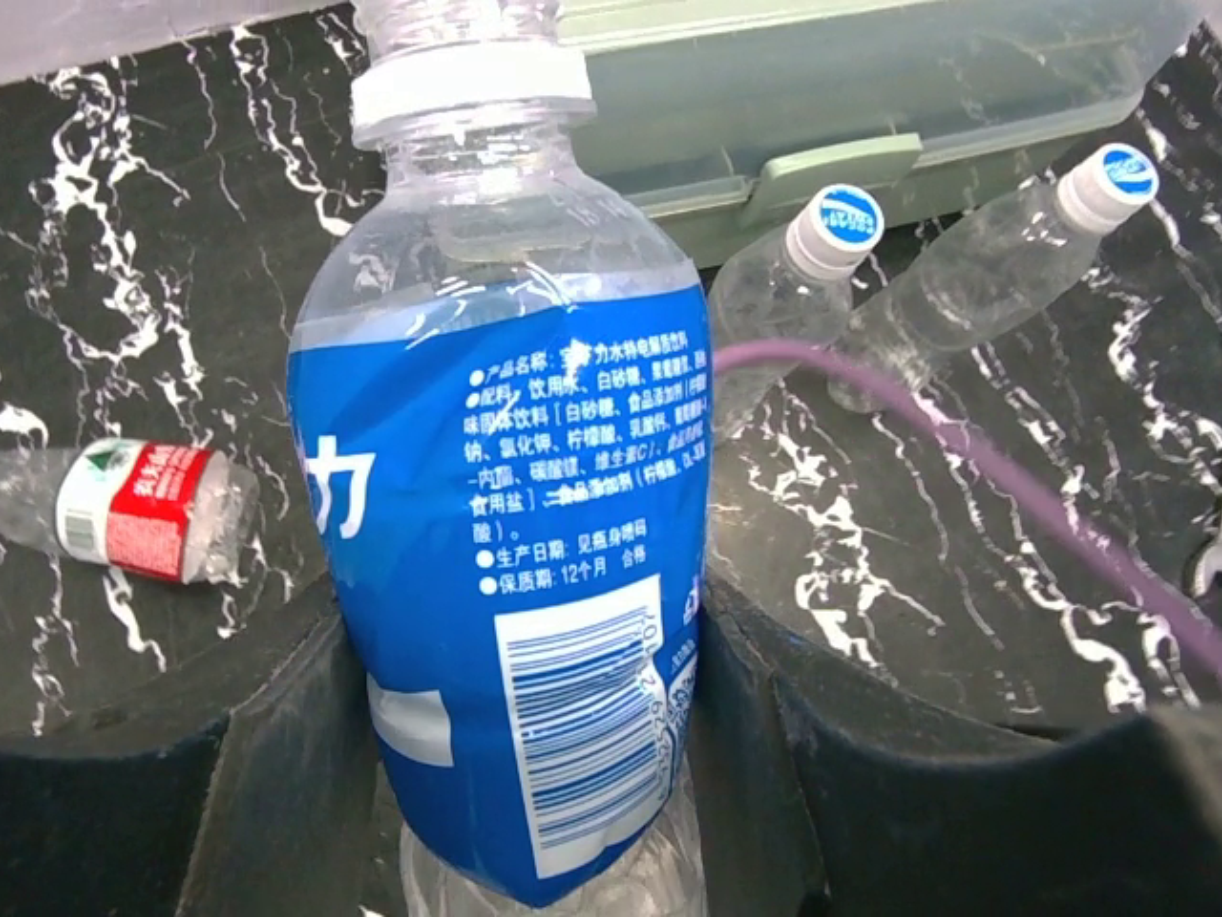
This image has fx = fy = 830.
- Suppose the right arm holds the plain bottle located at 986,277 and the left arm holds the blue-and-white cap located at 833,234, each across its width. Which arm has its fingers closer together, right arm or left arm?
- Left arm.
- With a close-up lens at one fixed working distance, which of the plain bottle located at 986,277 or the blue-and-white cap located at 833,234 would take more scanning to image completely?
- The plain bottle.
